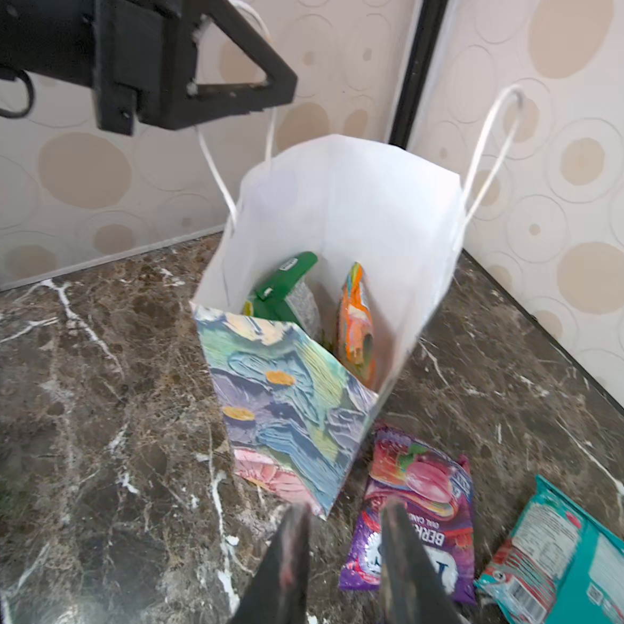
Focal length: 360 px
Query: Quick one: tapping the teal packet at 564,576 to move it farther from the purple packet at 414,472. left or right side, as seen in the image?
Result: left
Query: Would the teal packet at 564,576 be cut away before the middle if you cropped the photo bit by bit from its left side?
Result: no
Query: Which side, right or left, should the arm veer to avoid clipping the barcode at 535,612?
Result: left
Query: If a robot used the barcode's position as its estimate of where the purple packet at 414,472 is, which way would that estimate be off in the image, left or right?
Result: right
